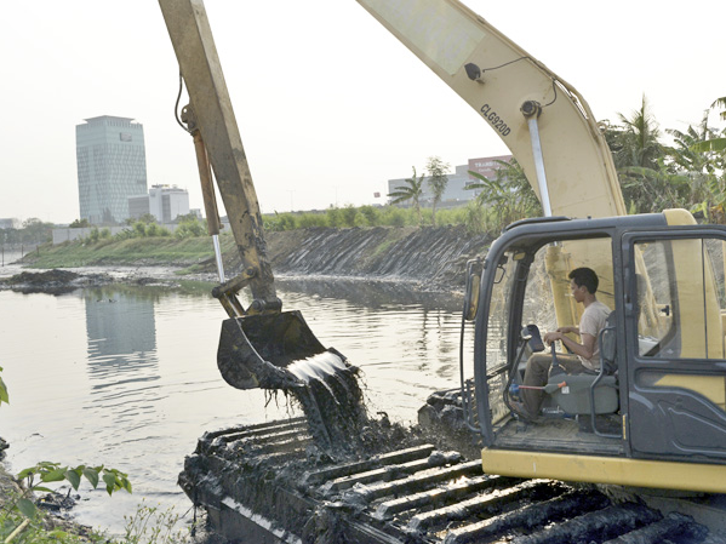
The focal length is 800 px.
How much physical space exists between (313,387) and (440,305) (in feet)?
58.0

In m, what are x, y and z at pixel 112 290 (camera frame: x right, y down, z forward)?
(-11.90, 0.86, 38.12)

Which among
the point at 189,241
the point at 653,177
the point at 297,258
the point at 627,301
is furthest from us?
the point at 189,241

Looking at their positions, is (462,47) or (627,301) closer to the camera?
(627,301)

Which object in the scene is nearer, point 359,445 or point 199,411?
point 359,445

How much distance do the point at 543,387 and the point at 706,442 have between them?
1.03 m

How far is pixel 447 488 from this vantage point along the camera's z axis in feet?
16.8

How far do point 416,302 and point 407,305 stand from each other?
4.18 feet

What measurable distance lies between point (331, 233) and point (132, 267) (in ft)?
67.4

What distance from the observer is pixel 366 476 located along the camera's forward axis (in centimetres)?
548

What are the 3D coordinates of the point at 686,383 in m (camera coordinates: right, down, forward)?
(1.66, 0.57, 4.06)

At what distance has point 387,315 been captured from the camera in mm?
21647

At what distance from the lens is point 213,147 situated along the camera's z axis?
266 inches

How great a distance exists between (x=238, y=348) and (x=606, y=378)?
304 centimetres

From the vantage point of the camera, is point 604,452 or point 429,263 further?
point 429,263

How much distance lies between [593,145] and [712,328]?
7.62ft

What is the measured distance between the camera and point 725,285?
14.1 feet

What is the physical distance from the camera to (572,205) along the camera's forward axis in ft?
20.0

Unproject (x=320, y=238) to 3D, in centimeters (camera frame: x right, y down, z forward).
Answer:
(-275, -221, 5192)

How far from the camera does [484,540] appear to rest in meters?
4.37

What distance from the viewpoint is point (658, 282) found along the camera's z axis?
14.0 ft

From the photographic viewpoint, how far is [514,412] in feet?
16.1

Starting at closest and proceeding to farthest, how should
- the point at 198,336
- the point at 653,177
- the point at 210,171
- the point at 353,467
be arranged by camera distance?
the point at 353,467 → the point at 210,171 → the point at 198,336 → the point at 653,177
